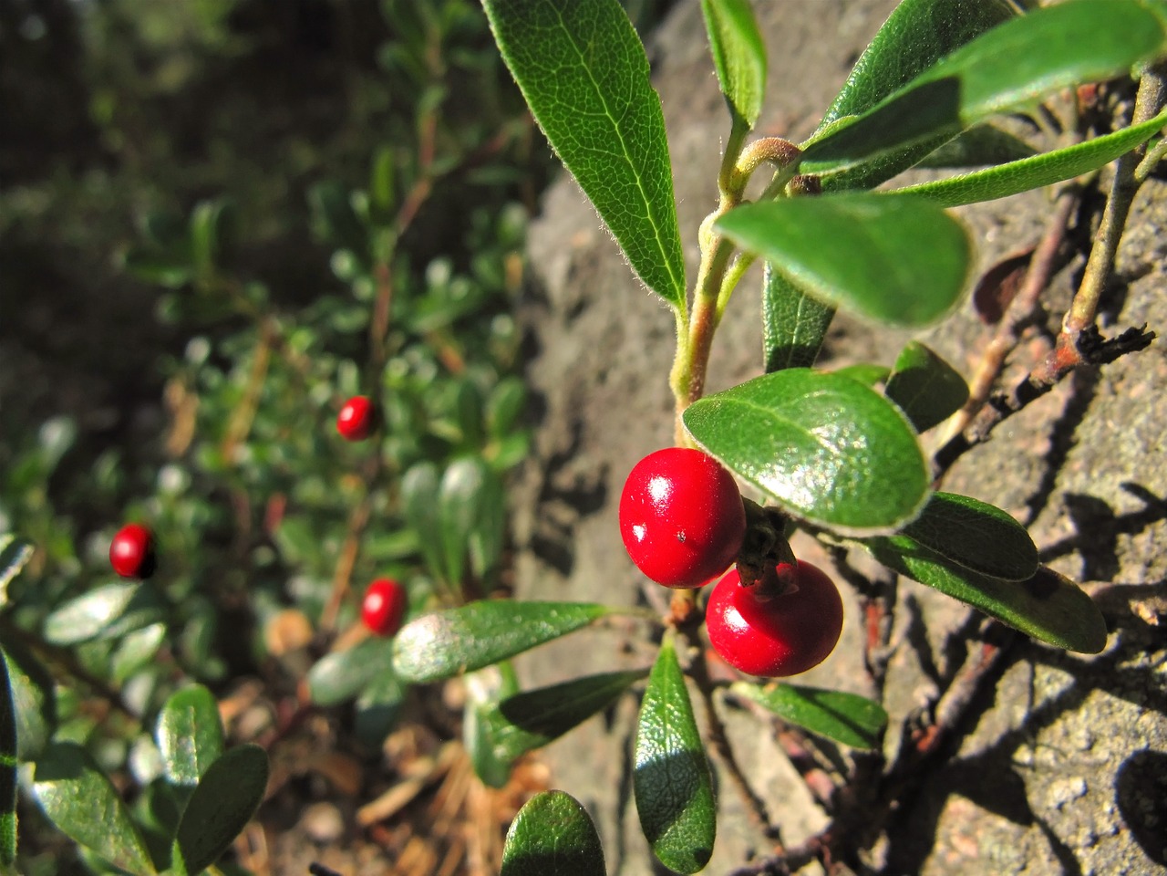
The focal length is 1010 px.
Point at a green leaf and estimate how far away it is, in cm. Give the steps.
Location: (862, 251)
Endpoints: (719, 221), (966, 277)
Size in pixels = √((966 - 719)² + (277 - 221)²) = 253 px
Real size ≈ 1.3 cm
Depth = focal length × real size / size in pixels = 1010 × 1.3 / 253 = 5.2 cm
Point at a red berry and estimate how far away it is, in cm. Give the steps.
Location: (775, 624)
Endpoints: (709, 630), (841, 616)
Size in pixels = √((841 - 709)² + (630 - 616)²) = 133 px
Real size ≈ 1.0 cm
Depth = focal length × real size / size in pixels = 1010 × 1.0 / 133 = 7.6 cm
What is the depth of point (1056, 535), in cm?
10.0
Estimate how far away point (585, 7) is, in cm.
7.4
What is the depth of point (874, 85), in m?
0.077
